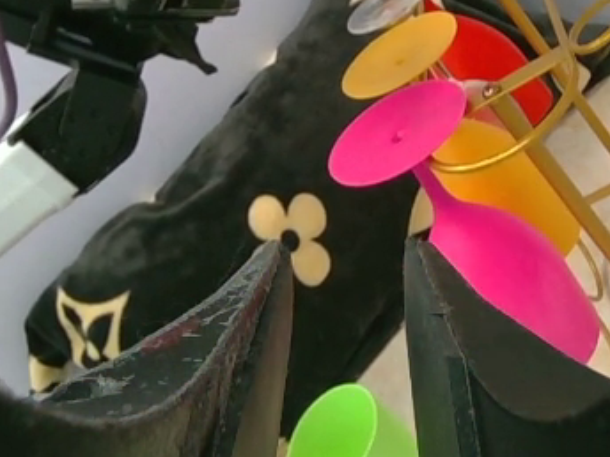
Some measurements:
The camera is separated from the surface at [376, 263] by 76 centimetres.
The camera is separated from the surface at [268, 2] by 89 centimetres.
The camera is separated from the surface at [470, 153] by 33 centimetres.
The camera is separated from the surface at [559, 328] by 36 centimetres.
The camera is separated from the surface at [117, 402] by 7 centimetres.
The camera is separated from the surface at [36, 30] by 41 centimetres.
